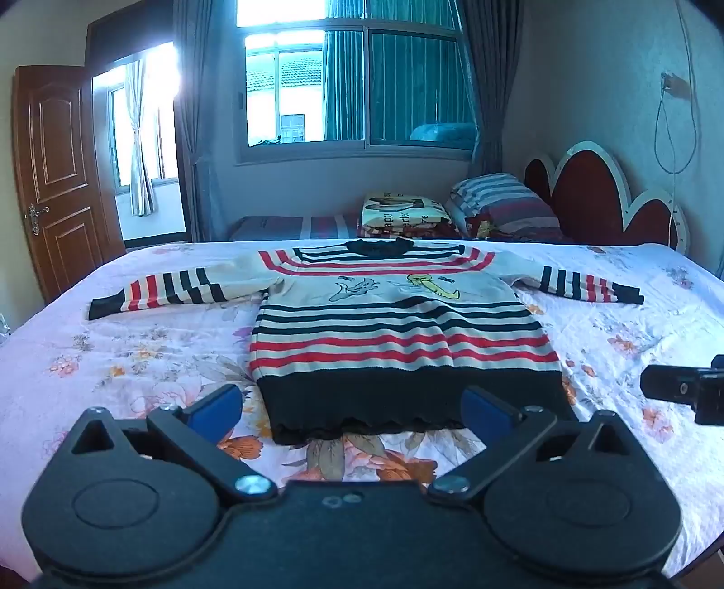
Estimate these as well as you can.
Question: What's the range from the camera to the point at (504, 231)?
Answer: That's 61.6 inches.

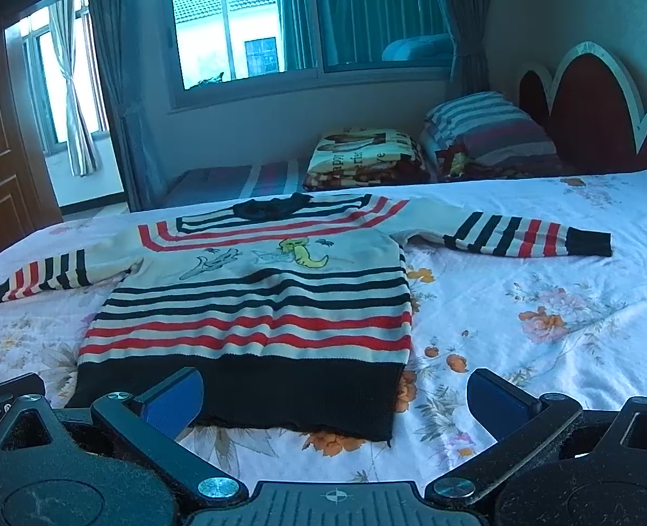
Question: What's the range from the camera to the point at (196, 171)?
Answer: That's 84.5 inches.

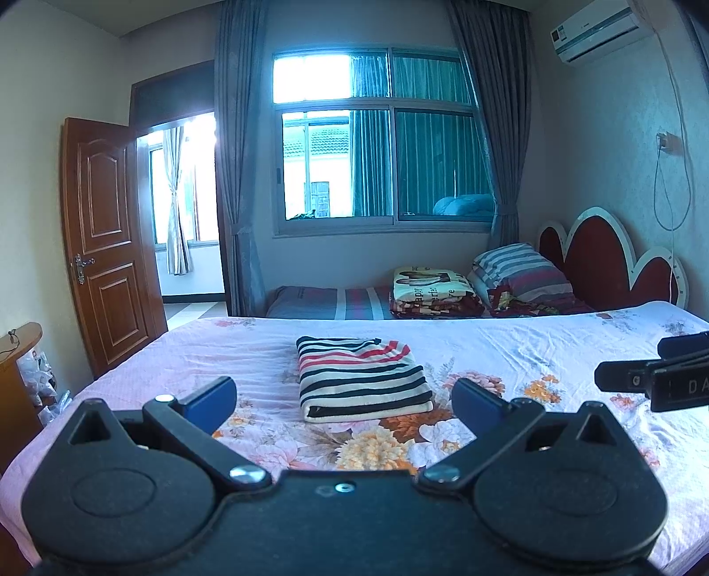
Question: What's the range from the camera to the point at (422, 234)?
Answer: That's 89.0 inches.

